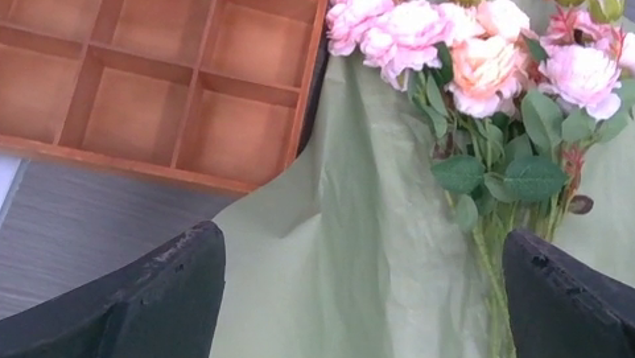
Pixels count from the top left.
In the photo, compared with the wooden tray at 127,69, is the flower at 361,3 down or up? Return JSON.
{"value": "up"}
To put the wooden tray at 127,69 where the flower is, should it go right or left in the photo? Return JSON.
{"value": "right"}
